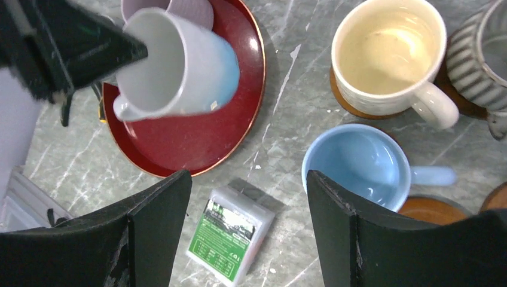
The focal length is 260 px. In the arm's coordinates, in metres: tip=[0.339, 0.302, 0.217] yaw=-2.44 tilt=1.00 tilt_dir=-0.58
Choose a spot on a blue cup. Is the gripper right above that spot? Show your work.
Blue cup: pixel (356, 161)
Where the gripper would land: (317, 166)
Error right in the image: about 0.047 m
Error up in the image: about 0.006 m
Image right, in the arm's axes = (cos(yaw), sin(yaw)) = (cos(-2.44), sin(-2.44)) = (-0.764, -0.645)
Image up, in the arm's axes = (-sin(yaw), cos(yaw)) = (0.645, -0.764)
Move = error right * image right + error up * image up = 0.047 * (-0.764, -0.645) + 0.006 * (0.645, -0.764) = (-0.032, -0.035) m
New position = tip + move = (0.339, 0.302) + (-0.032, -0.035) = (0.307, 0.267) m
Distance to move = sqrt((-0.032)^2 + (-0.035)^2) = 0.047 m
Lined up (within 0.02 m)? 0.047 >= 0.02, so no
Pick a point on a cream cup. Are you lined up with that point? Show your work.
Cream cup: pixel (385, 51)
Where the gripper would land: (317, 166)
Error right in the image: about 0.082 m
Error up in the image: about 0.130 m
Image right, in the arm's axes = (cos(yaw), sin(yaw)) = (cos(-2.44), sin(-2.44)) = (-0.764, -0.645)
Image up, in the arm's axes = (-sin(yaw), cos(yaw)) = (0.645, -0.764)
Move = error right * image right + error up * image up = 0.082 * (-0.764, -0.645) + 0.130 * (0.645, -0.764) = (0.021, -0.152) m
New position = tip + move = (0.339, 0.302) + (0.021, -0.152) = (0.360, 0.150) m
Distance to move = sqrt(0.021^2 + (-0.152)^2) = 0.153 m
Lined up (within 0.02 m)? 0.153 >= 0.02, so no
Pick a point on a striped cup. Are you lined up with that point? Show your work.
Striped cup: pixel (478, 54)
Where the gripper would land: (317, 166)
Error right in the image: about 0.145 m
Error up in the image: about 0.093 m
Image right, in the arm's axes = (cos(yaw), sin(yaw)) = (cos(-2.44), sin(-2.44)) = (-0.764, -0.645)
Image up, in the arm's axes = (-sin(yaw), cos(yaw)) = (0.645, -0.764)
Move = error right * image right + error up * image up = 0.145 * (-0.764, -0.645) + 0.093 * (0.645, -0.764) = (-0.051, -0.165) m
New position = tip + move = (0.339, 0.302) + (-0.051, -0.165) = (0.288, 0.137) m
Distance to move = sqrt((-0.051)^2 + (-0.165)^2) = 0.173 m
Lined up (within 0.02 m)? 0.173 >= 0.02, so no
